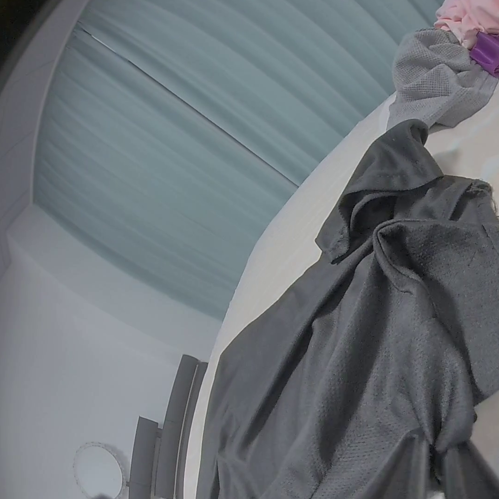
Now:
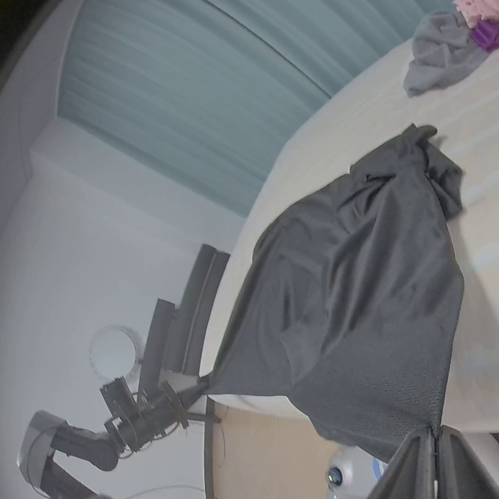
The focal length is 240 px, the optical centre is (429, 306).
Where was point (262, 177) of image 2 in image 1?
[237, 279]
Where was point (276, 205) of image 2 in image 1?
[239, 323]
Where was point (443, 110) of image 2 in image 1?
[477, 149]
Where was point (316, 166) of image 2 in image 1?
[280, 268]
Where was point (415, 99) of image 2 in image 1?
hidden
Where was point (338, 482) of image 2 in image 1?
out of view
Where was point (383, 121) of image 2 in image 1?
hidden
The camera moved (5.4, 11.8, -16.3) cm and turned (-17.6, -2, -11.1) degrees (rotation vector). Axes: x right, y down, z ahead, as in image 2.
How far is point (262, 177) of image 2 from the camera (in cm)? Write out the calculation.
In image 1: (237, 279)
Lens distortion: too large to triangulate
Depth ~ 167.3 cm
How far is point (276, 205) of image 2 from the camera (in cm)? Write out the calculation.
In image 1: (239, 323)
Lens distortion: too large to triangulate
Depth ~ 62.4 cm
